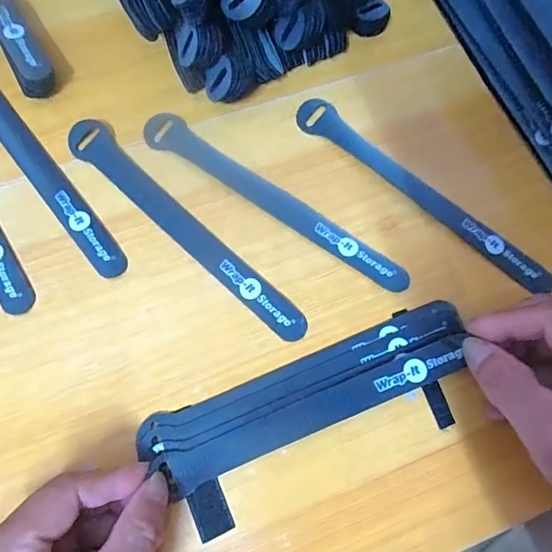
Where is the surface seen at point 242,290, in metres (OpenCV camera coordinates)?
(-0.021, 0.009, 0.278)

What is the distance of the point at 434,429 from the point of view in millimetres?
262

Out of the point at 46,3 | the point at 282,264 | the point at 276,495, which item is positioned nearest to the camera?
the point at 276,495

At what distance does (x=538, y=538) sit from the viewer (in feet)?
0.962

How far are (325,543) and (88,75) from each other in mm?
333

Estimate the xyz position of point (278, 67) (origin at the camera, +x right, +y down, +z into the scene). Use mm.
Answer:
(2, -140, 303)

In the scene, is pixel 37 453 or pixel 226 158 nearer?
pixel 37 453

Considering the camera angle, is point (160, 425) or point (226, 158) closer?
point (160, 425)

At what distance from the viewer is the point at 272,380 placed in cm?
26.7

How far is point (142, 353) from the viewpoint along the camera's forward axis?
271 mm

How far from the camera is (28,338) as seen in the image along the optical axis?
0.879 ft

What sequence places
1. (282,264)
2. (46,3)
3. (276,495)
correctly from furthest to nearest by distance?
(46,3)
(282,264)
(276,495)

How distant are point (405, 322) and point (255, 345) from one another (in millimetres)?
92

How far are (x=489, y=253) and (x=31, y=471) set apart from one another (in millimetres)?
301

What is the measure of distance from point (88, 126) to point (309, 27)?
15.9 centimetres

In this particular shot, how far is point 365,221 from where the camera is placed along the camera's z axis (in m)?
0.295

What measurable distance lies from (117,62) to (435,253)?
0.254 m

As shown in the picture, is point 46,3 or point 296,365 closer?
point 296,365

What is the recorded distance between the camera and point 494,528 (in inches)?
9.83

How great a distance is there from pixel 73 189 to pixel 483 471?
302 mm

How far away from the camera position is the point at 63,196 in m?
0.289

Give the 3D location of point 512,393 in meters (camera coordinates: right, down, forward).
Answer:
(0.118, 0.058, 0.225)

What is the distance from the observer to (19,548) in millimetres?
184
